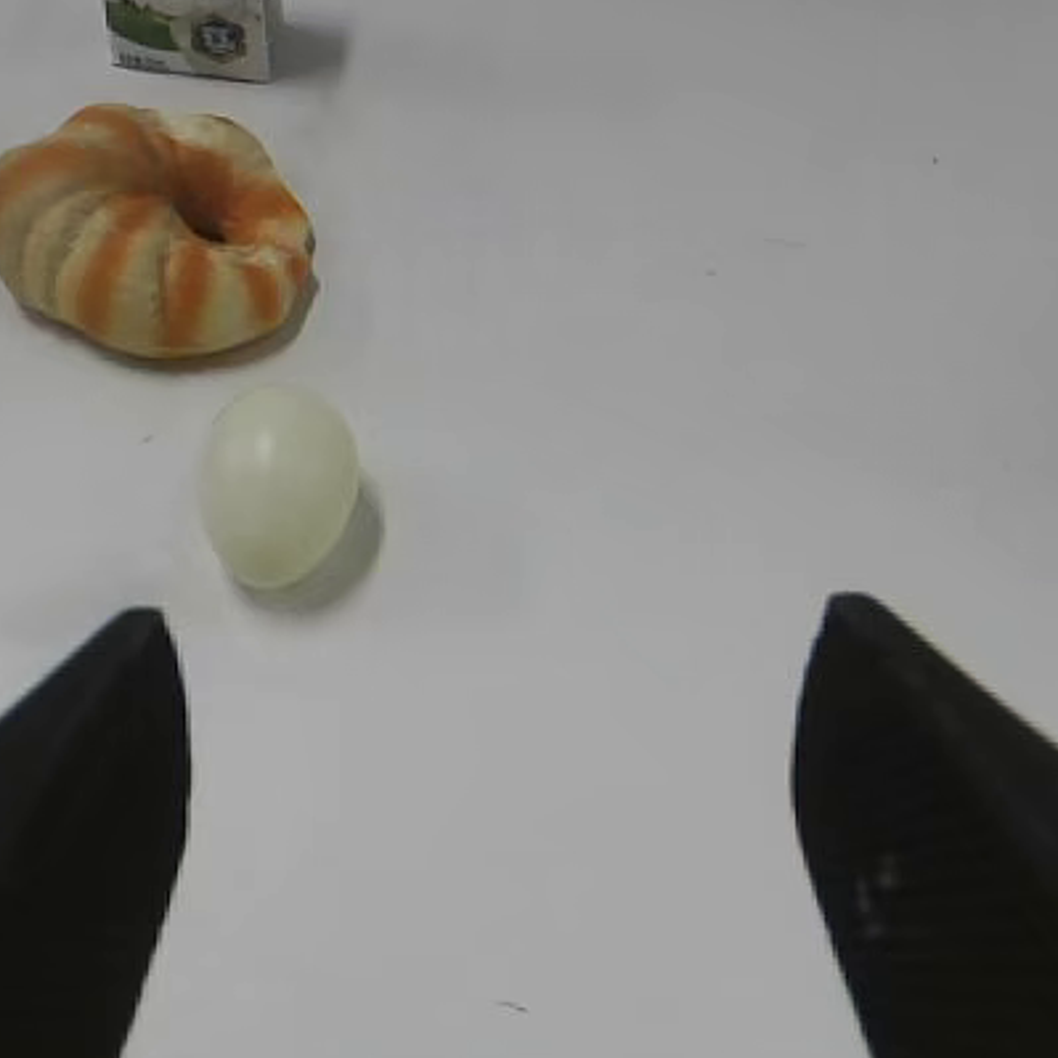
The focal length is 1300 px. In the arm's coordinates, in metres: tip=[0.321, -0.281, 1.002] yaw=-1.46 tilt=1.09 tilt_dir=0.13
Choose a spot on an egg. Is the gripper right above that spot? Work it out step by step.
Egg: at (282, 473)
Spot straight below the gripper: below the picture
Offset right in the picture ≈ -0.059 m
Offset up in the picture ≈ 0.155 m
Picture right, in the arm's axes = (cos(yaw), sin(yaw)) = (cos(-1.46), sin(-1.46)) = (0.111, -0.994)
Picture up, in the arm's axes = (-sin(yaw), cos(yaw)) = (0.994, 0.111)
Move = offset right · picture right + offset up · picture up = -0.059 · (0.111, -0.994) + 0.155 · (0.994, 0.111) = (0.148, 0.076) m
Goal = tip + move = (0.321, -0.281) + (0.148, 0.076) = (0.469, -0.205) m
Length of the move = √(0.148² + 0.076²) = 0.166 m
Lined up (within 0.02 m)? 0.166 ≥ 0.02, so no
